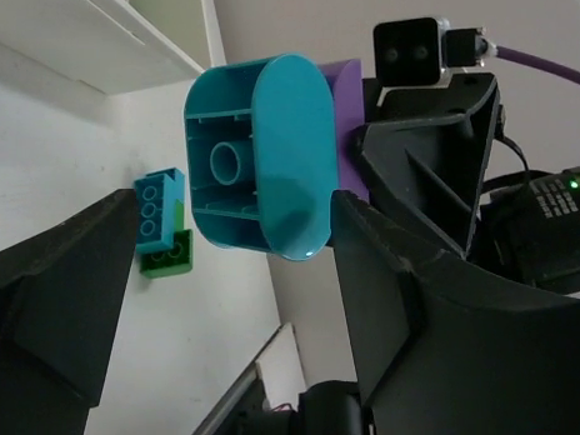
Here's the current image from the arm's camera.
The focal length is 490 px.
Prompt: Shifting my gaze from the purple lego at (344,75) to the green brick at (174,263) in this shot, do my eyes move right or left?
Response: left

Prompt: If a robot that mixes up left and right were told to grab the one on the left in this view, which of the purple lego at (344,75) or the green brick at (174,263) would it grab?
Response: the purple lego

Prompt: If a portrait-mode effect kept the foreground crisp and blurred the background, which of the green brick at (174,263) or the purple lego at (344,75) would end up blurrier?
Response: the green brick

